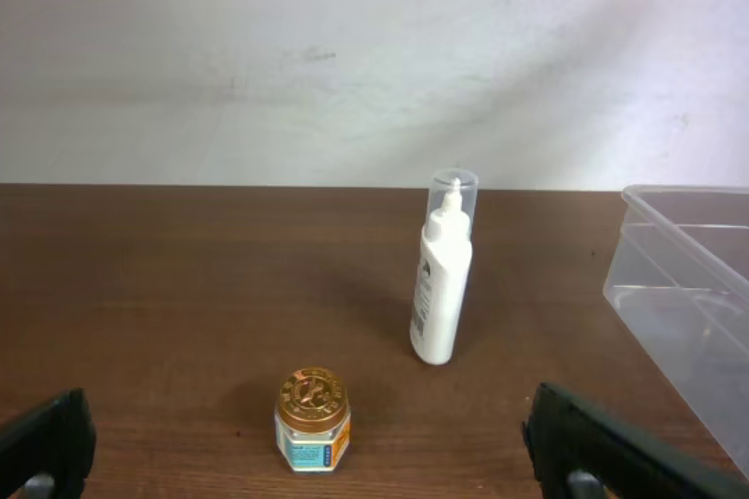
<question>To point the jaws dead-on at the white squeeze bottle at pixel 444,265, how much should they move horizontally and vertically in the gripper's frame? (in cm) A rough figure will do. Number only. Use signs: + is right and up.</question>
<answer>(+8, -7)</answer>
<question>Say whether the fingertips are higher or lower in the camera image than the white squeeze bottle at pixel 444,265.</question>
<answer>lower</answer>
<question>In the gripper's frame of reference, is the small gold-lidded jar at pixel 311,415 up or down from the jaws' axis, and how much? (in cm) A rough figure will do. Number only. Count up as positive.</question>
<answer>-12</answer>
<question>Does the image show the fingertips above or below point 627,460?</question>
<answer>above</answer>
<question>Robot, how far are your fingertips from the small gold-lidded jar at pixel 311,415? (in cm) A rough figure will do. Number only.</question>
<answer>16</answer>
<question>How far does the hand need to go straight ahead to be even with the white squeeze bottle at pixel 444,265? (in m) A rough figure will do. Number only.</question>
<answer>0.19</answer>
